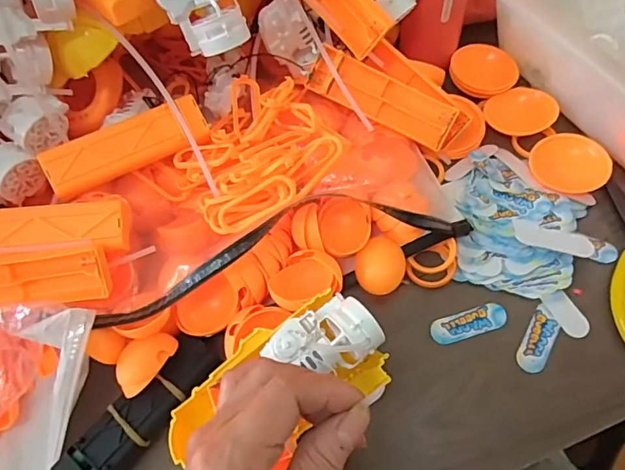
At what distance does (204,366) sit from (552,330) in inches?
9.09

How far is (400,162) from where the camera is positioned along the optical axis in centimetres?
35.5

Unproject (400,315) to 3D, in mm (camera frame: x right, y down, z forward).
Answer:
(61, 56, 326)

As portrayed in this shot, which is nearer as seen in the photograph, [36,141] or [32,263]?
[32,263]

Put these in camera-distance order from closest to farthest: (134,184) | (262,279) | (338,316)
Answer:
(338,316) < (262,279) < (134,184)

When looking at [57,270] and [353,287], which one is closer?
[57,270]

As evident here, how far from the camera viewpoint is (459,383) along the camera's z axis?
11.86 inches

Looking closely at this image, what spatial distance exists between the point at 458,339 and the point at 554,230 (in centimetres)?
10.4

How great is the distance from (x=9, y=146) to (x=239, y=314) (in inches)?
7.54

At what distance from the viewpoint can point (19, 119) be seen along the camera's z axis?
1.019 feet

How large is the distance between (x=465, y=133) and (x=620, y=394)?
21.2 cm

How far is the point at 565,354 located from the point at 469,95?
0.22m

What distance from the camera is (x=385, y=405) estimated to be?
0.30 m

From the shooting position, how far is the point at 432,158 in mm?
377

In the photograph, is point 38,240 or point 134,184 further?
point 134,184

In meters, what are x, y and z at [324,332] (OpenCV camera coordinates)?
(0.008, 0.060, 0.290)

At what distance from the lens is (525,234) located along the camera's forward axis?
333 millimetres

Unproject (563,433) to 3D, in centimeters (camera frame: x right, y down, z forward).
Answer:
(15.0, 11.9, 28.2)

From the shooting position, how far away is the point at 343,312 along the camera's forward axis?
0.29 m

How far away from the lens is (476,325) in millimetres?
319

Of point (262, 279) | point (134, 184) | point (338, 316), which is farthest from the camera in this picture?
point (134, 184)

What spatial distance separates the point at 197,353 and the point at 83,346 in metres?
0.07

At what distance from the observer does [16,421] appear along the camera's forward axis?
306 mm
